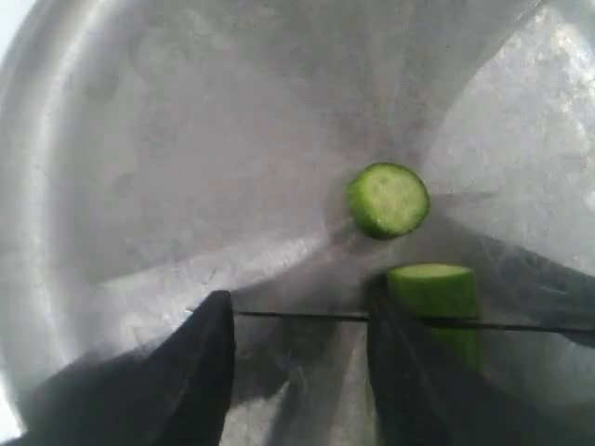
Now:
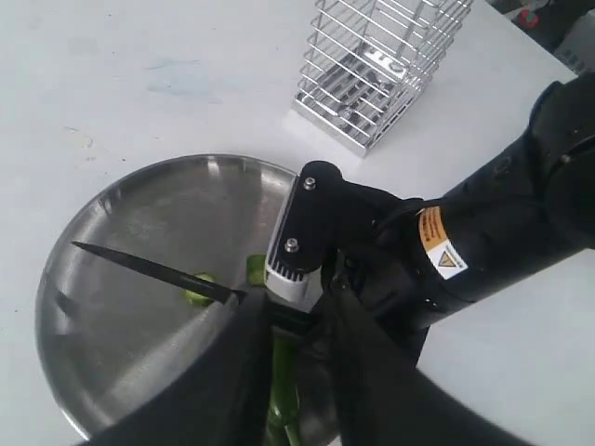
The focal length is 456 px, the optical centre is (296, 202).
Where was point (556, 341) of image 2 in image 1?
out of view
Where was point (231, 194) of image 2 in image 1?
out of view
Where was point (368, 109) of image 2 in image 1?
out of view
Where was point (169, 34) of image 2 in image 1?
out of view
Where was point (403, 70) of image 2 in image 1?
out of view
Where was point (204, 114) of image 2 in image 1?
out of view
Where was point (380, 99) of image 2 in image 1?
out of view
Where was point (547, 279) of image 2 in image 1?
out of view
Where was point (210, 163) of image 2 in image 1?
out of view
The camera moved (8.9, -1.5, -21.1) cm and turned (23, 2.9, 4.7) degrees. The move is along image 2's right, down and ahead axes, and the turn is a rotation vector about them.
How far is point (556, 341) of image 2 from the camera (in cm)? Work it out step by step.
Match in image 1: out of view, so can't triangulate
Depth ≈ 40.0 cm
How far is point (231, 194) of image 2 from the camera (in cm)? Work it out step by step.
Match in image 1: out of view, so can't triangulate
Depth ≈ 42.5 cm
